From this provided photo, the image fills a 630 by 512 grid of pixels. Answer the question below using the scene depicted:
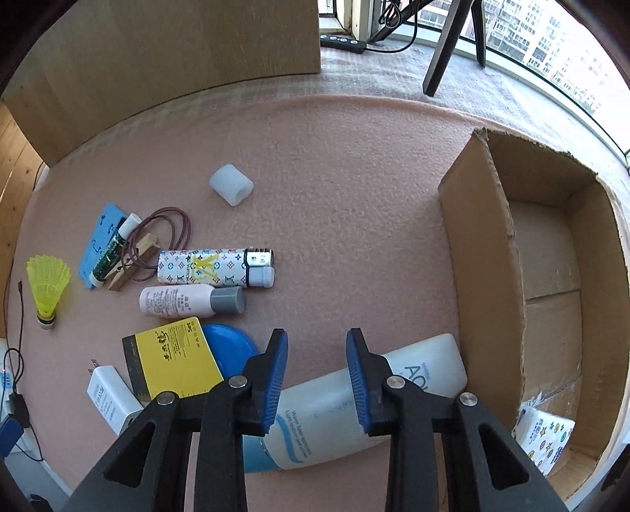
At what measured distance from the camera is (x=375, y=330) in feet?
0.441

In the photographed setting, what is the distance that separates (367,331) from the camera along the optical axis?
0.442 ft

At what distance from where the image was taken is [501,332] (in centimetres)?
8.5

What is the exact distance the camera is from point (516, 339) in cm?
7.2

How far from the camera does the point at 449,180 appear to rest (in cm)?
12.8

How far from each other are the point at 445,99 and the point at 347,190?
17.1 centimetres

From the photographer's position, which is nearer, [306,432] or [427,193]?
[306,432]

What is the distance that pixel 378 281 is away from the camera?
0.140 metres

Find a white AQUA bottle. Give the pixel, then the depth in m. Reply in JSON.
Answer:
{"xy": [335, 405], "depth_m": 0.101}

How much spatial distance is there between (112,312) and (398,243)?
22.4 cm

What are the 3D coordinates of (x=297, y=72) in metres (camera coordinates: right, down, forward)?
(-0.019, -0.208, 0.188)

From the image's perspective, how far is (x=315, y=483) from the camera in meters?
0.114

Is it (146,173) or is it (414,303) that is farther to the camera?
(146,173)

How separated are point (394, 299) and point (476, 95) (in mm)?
270

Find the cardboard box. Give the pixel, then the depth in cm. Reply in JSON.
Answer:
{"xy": [484, 252], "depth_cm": 9.9}

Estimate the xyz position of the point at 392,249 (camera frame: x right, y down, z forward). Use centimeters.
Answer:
(4.7, -1.5, 14.4)

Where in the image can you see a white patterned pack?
(545,437)

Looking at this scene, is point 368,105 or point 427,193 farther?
point 368,105

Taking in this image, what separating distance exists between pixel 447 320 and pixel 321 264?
85mm

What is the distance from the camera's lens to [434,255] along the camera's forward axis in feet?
0.465

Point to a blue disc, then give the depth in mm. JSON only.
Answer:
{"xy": [230, 347], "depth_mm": 123}
